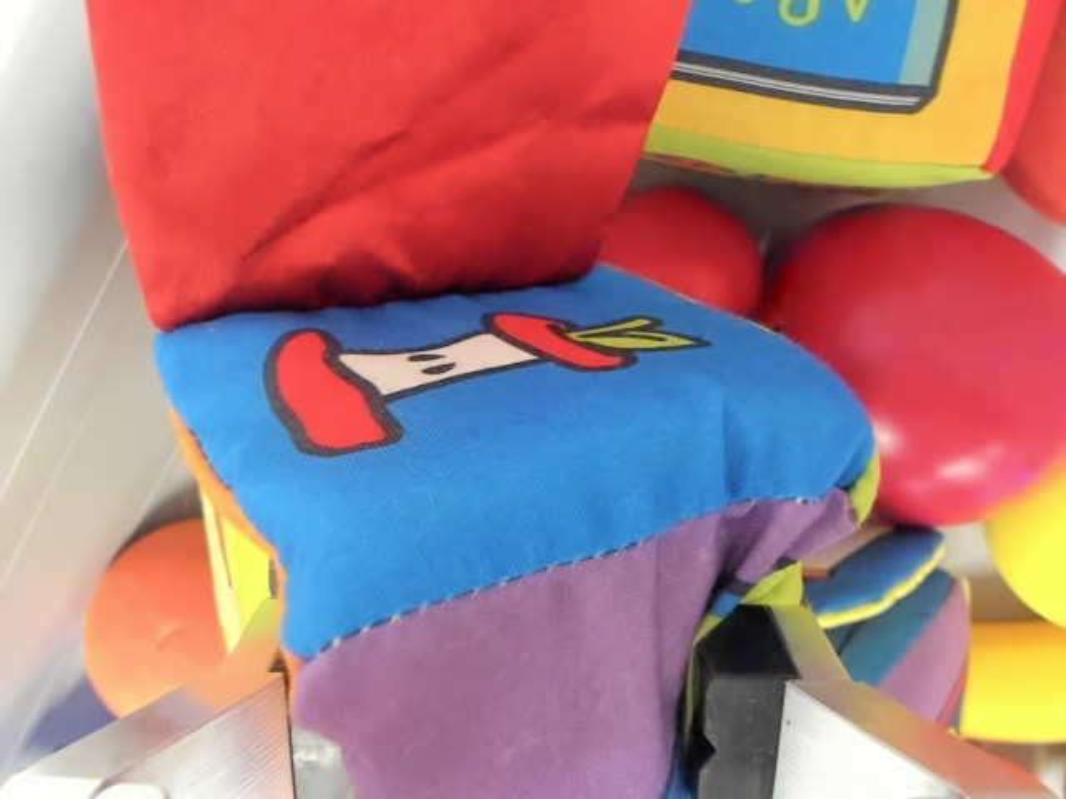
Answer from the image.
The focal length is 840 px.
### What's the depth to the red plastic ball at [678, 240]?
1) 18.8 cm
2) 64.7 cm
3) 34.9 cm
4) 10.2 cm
1

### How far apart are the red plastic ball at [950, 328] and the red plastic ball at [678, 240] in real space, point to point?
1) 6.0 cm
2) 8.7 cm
1

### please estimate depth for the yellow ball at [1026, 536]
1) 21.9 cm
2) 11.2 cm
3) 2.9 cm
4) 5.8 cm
1

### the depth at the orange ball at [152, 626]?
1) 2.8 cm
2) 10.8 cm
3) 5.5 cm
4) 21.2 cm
4

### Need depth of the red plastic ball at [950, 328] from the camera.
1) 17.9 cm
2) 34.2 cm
1

